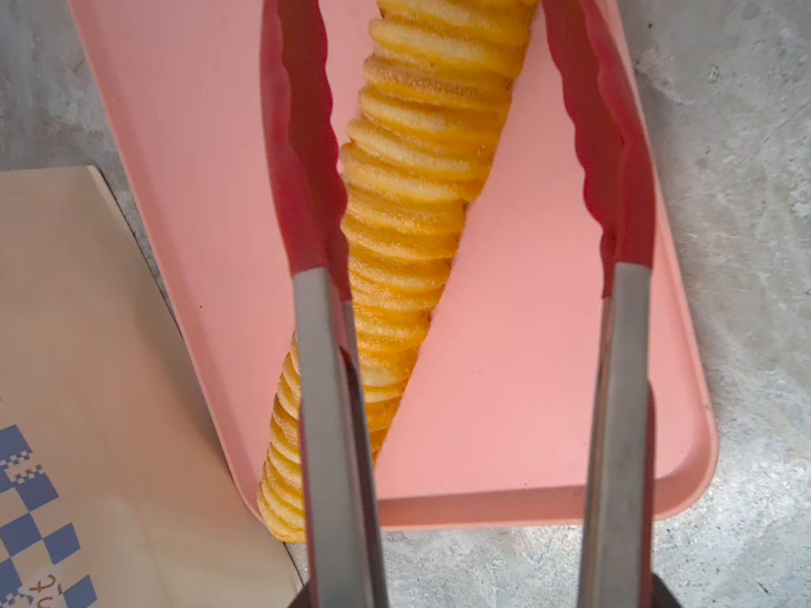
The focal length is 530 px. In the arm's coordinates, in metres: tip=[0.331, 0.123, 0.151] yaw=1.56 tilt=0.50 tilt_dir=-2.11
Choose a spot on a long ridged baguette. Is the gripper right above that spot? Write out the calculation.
Long ridged baguette: pixel (458, 0)
Spot straight below the gripper: (488, 596)
Offset right in the image ~ -0.057 m
Offset up in the image ~ 0.121 m
Image right, in the arm's axes = (cos(yaw), sin(yaw)) = (cos(1.56), sin(1.56)) = (0.011, 1.000)
Image up, in the arm's axes = (-sin(yaw), cos(yaw)) = (-1.000, 0.011)
Move = offset right * image right + offset up * image up = -0.057 * (0.011, 1.000) + 0.121 * (-1.000, 0.011) = (-0.122, -0.056) m
Target = tip + move = (0.331, 0.123) + (-0.122, -0.056) = (0.209, 0.067) m
Length of the move = sqrt((-0.122)**2 + (-0.056)**2) = 0.134 m
Lined up (within 0.02 m)? 0.134 >= 0.02, so no
